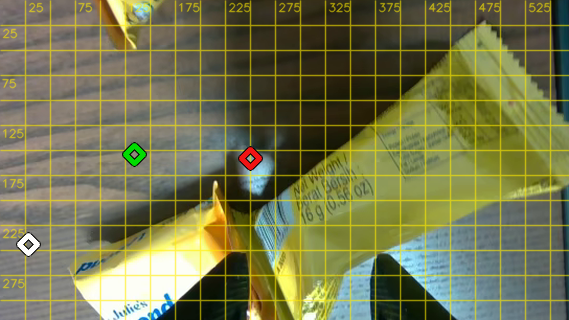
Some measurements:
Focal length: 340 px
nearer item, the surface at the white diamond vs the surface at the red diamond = surface at the red diamond
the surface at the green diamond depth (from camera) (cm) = 13.9
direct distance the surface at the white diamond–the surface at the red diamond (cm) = 11.2
